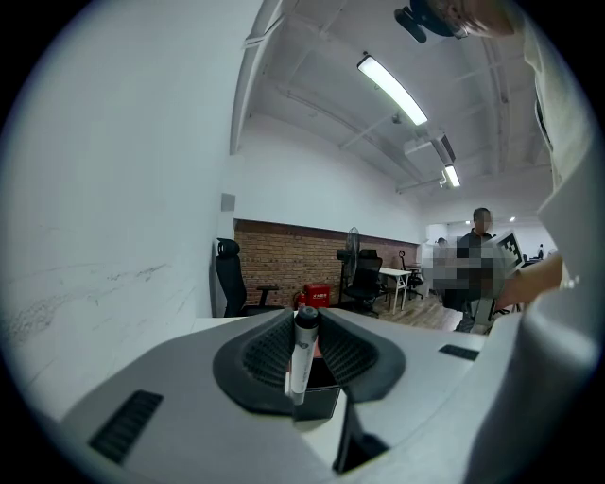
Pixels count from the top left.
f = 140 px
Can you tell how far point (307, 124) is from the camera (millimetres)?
2014 millimetres
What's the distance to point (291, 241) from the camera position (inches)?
83 inches
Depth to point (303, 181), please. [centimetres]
208 centimetres
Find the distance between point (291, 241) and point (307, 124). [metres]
1.99 metres
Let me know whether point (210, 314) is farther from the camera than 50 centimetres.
yes
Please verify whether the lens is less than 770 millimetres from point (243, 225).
no
